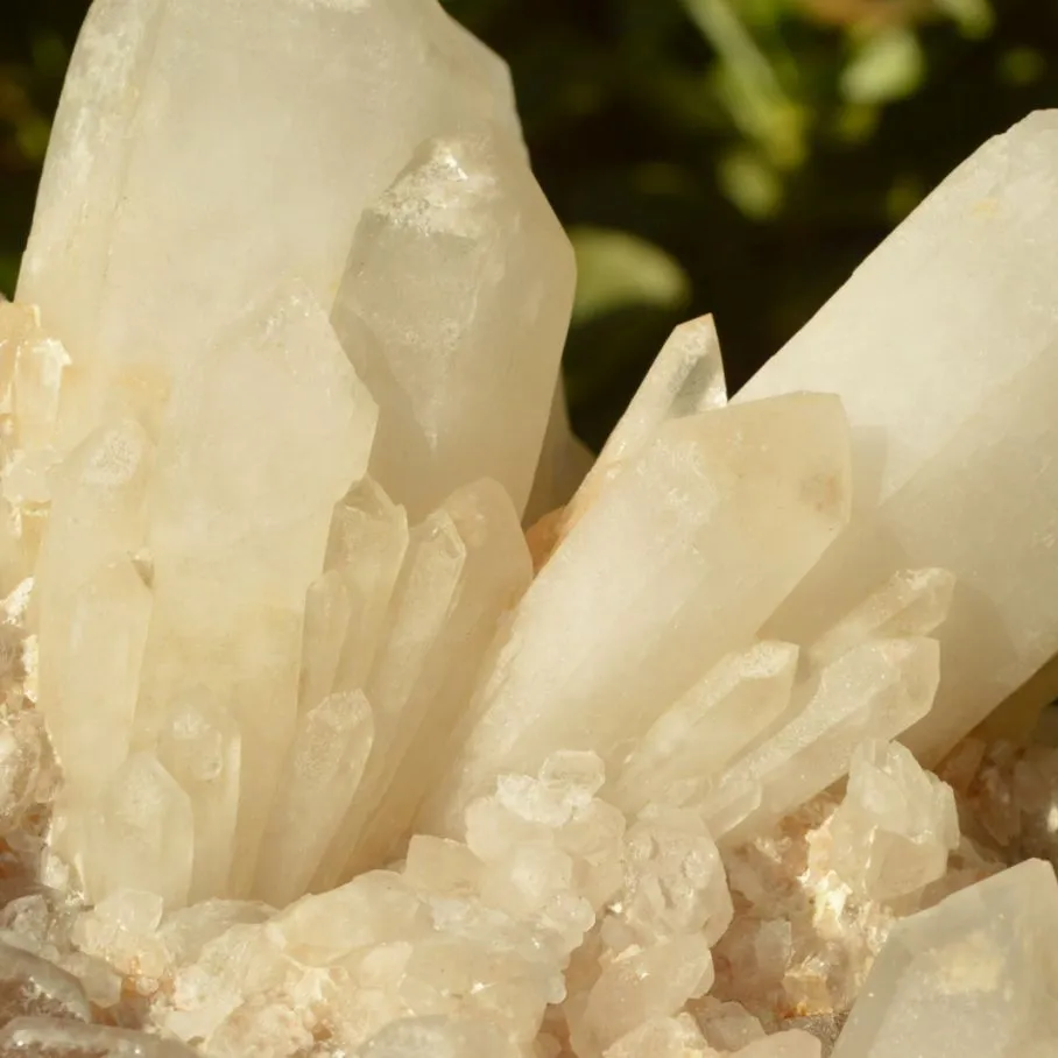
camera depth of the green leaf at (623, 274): 18.1 inches
